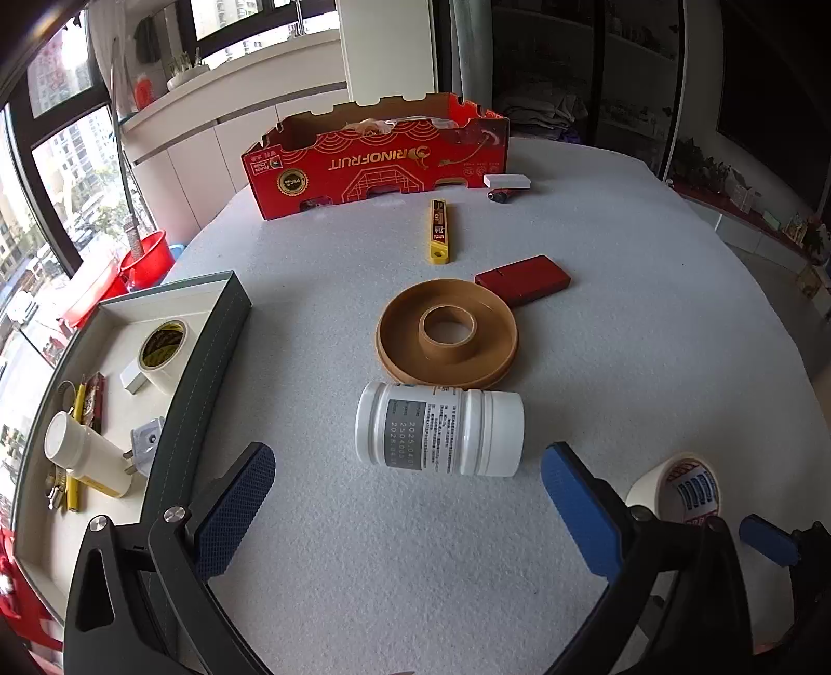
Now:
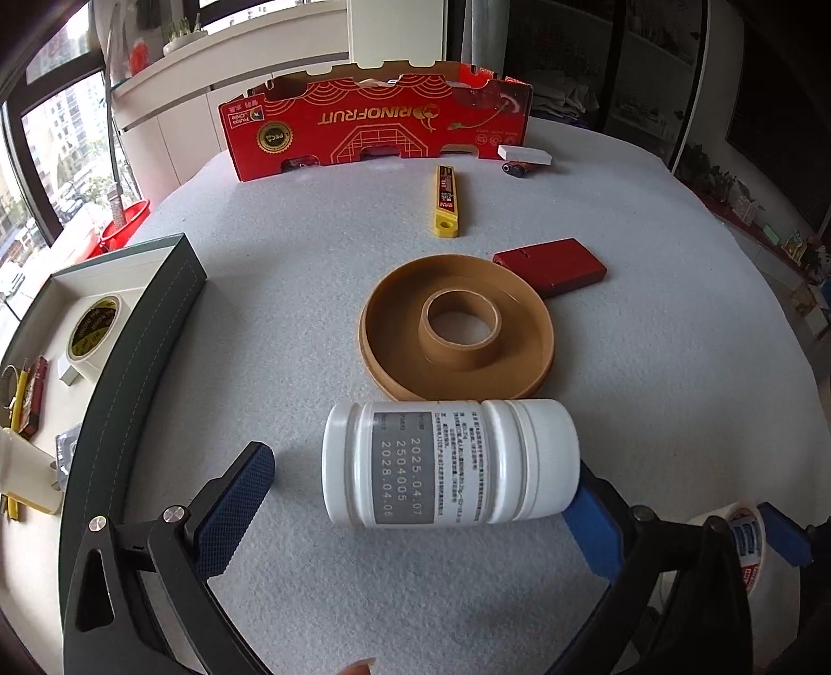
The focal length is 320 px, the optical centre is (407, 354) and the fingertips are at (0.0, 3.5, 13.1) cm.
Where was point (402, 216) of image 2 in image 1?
[404, 248]
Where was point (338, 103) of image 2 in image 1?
[344, 150]
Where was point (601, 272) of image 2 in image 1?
[566, 281]
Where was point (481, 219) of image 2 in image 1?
[468, 246]
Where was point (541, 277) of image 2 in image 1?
[512, 290]
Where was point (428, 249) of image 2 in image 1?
[425, 275]
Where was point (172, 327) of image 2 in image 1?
[229, 344]
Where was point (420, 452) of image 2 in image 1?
[414, 431]
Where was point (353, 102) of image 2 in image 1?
[357, 149]
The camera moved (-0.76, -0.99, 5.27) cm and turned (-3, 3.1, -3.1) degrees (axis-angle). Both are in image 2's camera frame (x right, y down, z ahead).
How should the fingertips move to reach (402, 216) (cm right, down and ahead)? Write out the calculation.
Same point in image 1: (404, 248)
Lens distortion: too large to triangulate
Depth by eye: about 20.1 cm
Right of the camera: about -0.4 cm
Down from the camera: about -9.3 cm
From the fingertips = (right, down, depth) - fingertips = (-0.4, -9.3, 20.1) - (0.0, 3.5, 13.1) = (-0.4, -12.8, 7.0) cm
Between the fingers? no
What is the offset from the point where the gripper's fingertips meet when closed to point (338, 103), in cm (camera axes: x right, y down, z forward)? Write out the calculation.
Same point in image 1: (344, 150)
Lens distortion: too large to triangulate
Depth by eye: about 20.7 cm
Right of the camera: about -5.9 cm
Down from the camera: about -21.6 cm
From the fingertips = (right, down, depth) - fingertips = (-5.9, -21.6, 20.7) - (0.0, 3.5, 13.1) = (-5.9, -25.1, 7.6) cm
Between the fingers? no
